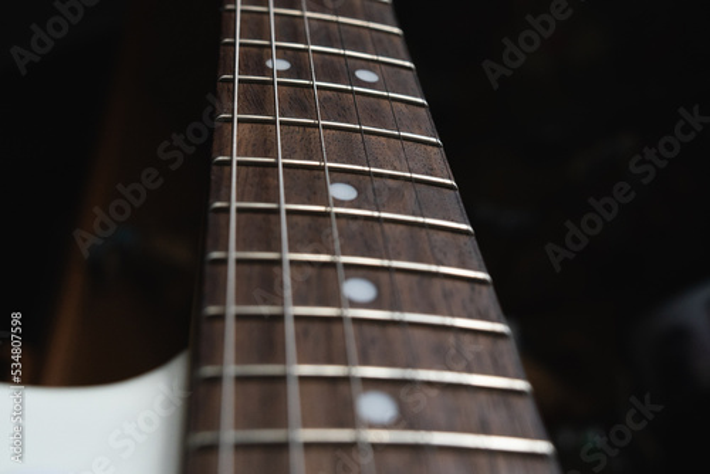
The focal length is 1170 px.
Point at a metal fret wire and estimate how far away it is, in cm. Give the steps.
Pixel: (342, 171)
Opposite edges: (217, 156), (456, 188)
Apparent span = sqrt((456 - 217)^2 + (188 - 156)^2) = 241 px
True span ≈ 4.8 cm
Distance from the camera = focal length * true span / apparent span = 1170 * 4.8 / 241 = 23.3 cm
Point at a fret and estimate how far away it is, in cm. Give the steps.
Pixel: (381, 440)
Opposite edges: (190, 434), (554, 449)
Apparent span = sqrt((554 - 190)^2 + (449 - 434)^2) = 364 px
True span ≈ 5.8 cm
Distance from the camera = focal length * true span / apparent span = 1170 * 5.8 / 364 = 18.6 cm
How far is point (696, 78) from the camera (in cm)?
34.2
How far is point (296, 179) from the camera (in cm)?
22.9
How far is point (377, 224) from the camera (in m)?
0.221
